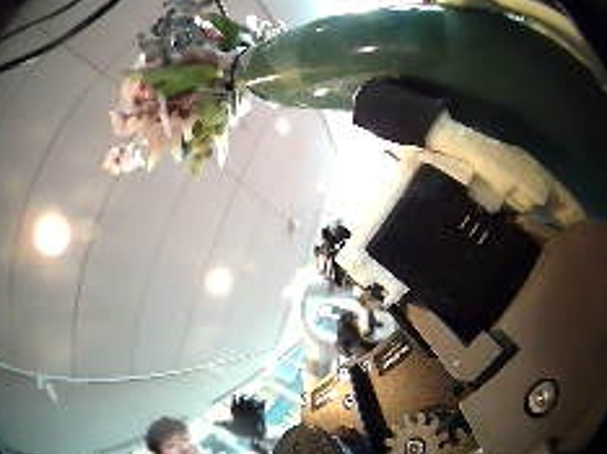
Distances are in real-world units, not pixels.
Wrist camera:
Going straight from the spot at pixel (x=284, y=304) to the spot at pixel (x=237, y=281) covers 1.42 m.
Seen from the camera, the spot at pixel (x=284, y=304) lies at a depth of 3.37 m.
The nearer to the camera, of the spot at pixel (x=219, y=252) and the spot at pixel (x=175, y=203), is the spot at pixel (x=175, y=203).
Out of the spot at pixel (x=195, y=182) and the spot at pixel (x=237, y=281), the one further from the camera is the spot at pixel (x=237, y=281).
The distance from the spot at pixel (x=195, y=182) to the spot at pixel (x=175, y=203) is 0.28 m.
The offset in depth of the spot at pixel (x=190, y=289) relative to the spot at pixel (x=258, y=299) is -1.00 m.
